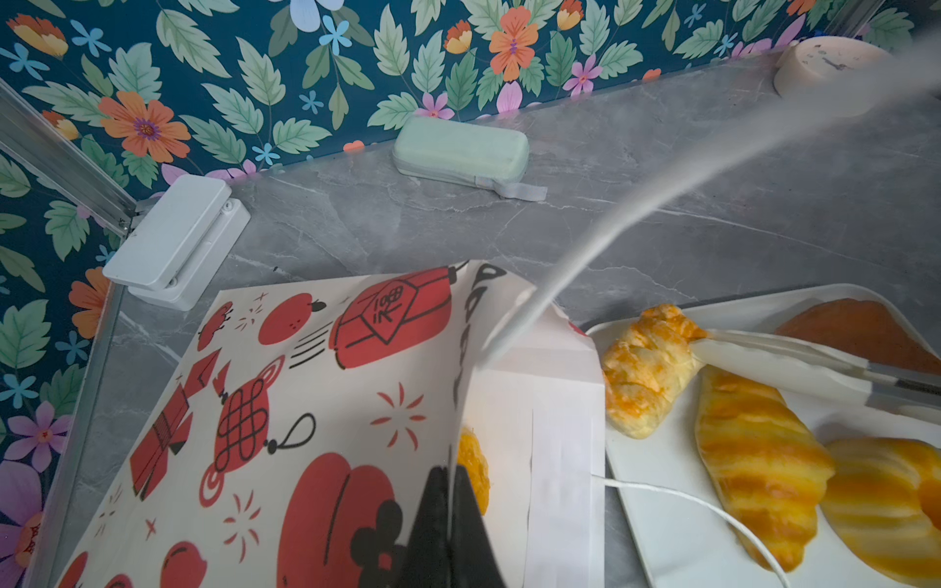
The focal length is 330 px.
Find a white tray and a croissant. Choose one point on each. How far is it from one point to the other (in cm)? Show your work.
White tray: at (691, 550), depth ≈ 24.3 cm
Croissant: at (769, 466), depth ≈ 22.6 cm
Offset in the image plane ≈ 7.8 cm
Depth offset = 24.3 - 22.6 = 1.7 cm
Distance = sqrt(offset in the image plane^2 + depth offset^2) = sqrt(7.8^2 + 1.7^2) = 8.0 cm
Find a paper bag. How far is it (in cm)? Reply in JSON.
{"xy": [302, 427], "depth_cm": 15.5}
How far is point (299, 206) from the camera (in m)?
0.44
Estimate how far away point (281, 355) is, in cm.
19.7
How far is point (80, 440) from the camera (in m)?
0.32
